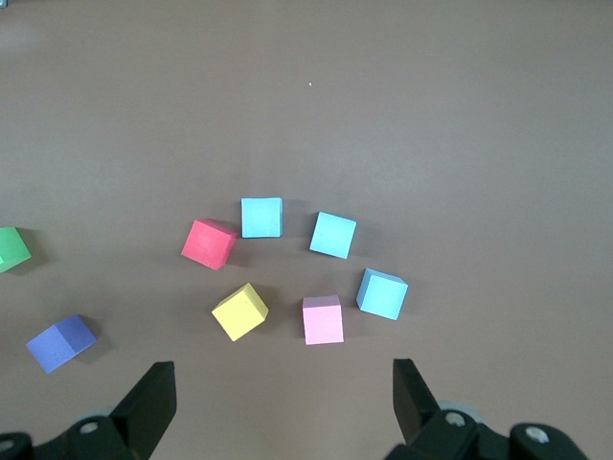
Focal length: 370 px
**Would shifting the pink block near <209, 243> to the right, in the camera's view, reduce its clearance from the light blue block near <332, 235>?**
yes

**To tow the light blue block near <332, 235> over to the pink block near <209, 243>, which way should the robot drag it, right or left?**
left

